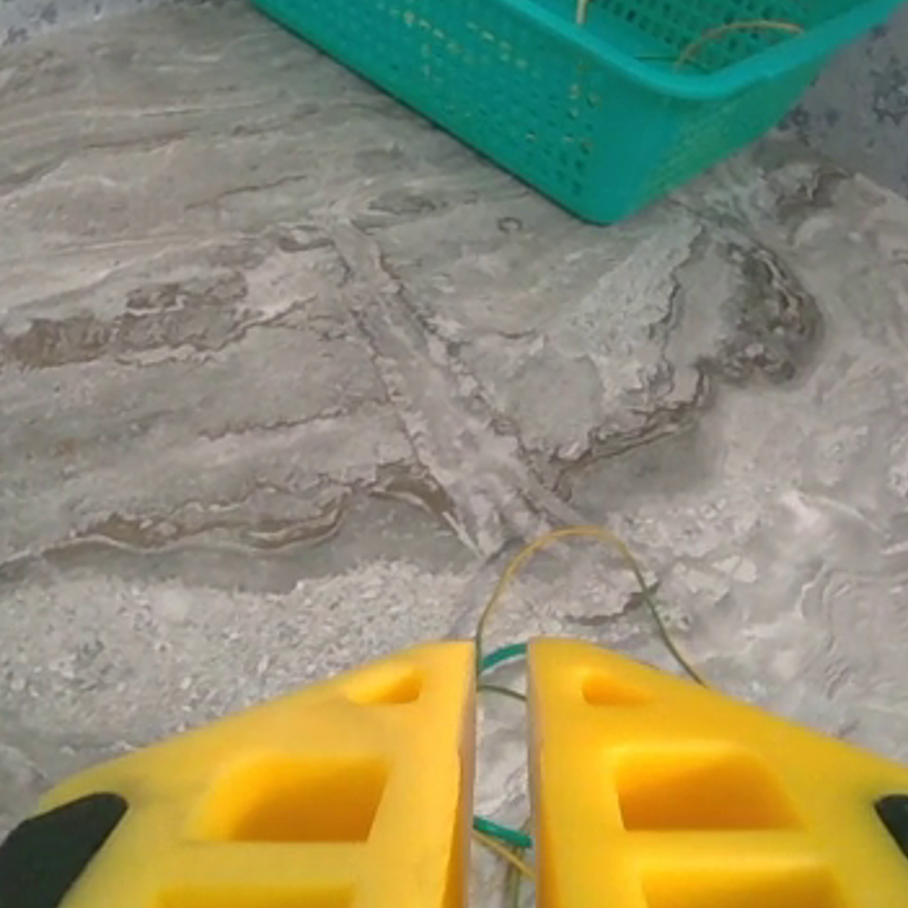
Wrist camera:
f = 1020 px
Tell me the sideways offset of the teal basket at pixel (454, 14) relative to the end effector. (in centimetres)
Maybe 2.2 cm to the left.
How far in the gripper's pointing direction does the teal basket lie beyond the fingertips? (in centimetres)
Still 43.1 cm.
